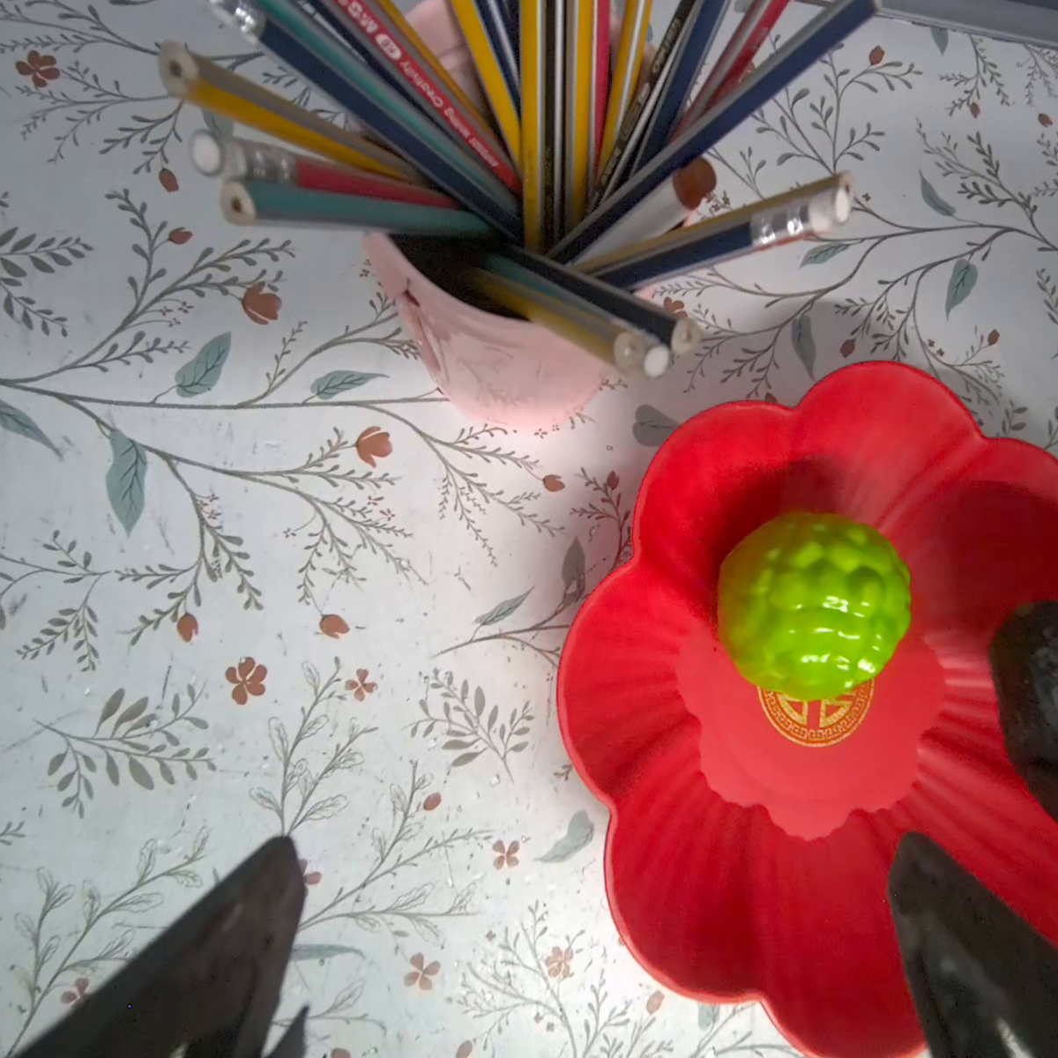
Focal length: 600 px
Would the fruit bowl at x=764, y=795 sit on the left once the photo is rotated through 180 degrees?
yes
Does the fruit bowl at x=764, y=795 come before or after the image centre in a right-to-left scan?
before
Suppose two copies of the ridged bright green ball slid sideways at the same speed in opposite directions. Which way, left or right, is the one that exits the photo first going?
right
